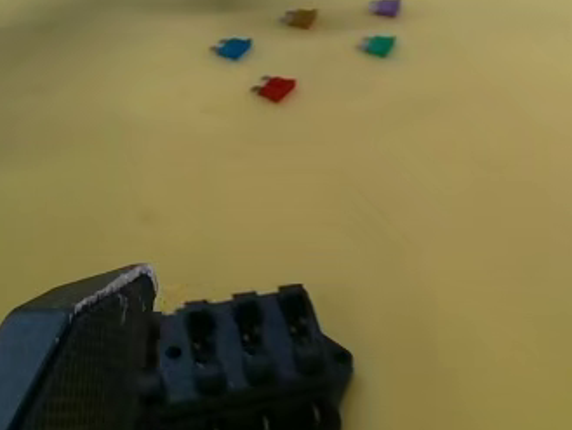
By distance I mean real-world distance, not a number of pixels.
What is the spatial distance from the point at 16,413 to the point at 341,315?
0.185 metres

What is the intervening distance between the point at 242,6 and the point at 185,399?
0.922 ft

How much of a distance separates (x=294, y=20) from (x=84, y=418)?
347 millimetres

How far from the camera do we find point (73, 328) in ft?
0.244

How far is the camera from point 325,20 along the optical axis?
400 mm

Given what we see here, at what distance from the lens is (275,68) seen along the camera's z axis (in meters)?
0.362

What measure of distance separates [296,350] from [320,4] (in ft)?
0.897

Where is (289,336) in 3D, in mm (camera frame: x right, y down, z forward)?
(1, 37, 205)

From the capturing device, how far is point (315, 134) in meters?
0.320

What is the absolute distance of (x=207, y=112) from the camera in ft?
1.092

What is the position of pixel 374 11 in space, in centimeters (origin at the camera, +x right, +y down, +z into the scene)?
(5.3, -12.0, 40.7)

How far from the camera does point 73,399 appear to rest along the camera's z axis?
2.86 inches

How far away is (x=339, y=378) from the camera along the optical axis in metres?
0.206

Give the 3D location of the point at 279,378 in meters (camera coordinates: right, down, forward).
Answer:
(-0.002, 0.047, 0.195)

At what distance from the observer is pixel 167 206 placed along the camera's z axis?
0.930 feet

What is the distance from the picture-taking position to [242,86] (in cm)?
34.9
